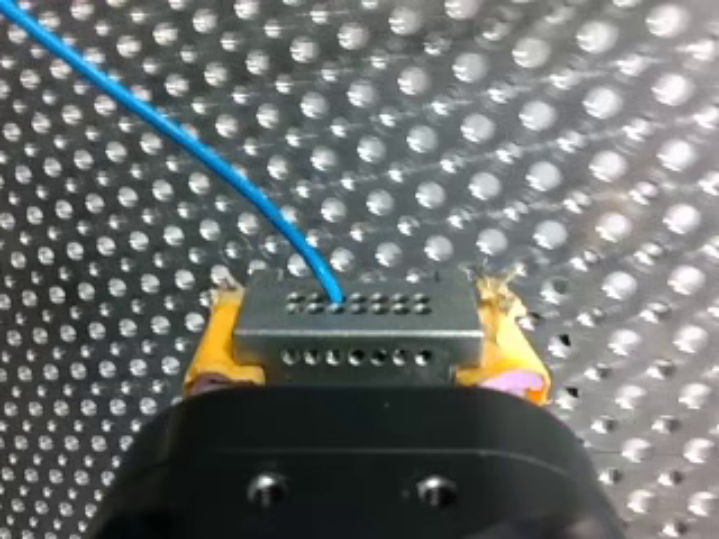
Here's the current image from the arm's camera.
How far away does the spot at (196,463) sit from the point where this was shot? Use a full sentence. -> In camera coordinates, the spot at (196,463) has a depth of 7.8 cm.
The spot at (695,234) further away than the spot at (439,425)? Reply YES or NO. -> YES
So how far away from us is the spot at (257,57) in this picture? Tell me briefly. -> The depth of the spot at (257,57) is 25.9 cm.
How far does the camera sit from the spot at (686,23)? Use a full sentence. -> The camera's distance to the spot at (686,23) comes out to 20.0 cm.
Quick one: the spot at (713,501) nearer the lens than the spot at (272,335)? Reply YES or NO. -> NO
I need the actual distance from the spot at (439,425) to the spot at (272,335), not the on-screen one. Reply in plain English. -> Straight-line distance, the spot at (439,425) to the spot at (272,335): 4.5 cm.
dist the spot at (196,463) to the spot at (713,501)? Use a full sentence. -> Between the spot at (196,463) and the spot at (713,501), the distance is 21.9 cm.
